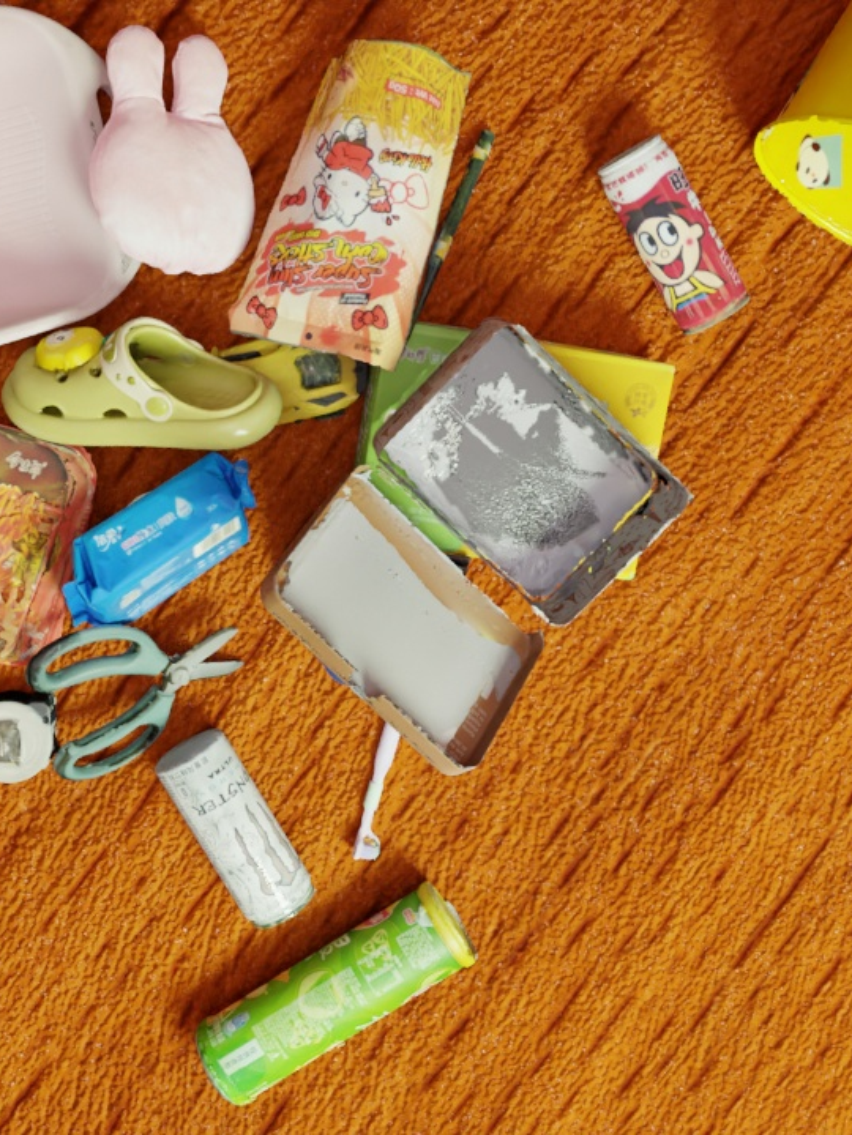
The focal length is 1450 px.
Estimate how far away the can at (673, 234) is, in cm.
102.0
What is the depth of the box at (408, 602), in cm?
94.1
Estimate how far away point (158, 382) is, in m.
0.92
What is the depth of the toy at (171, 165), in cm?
97.0
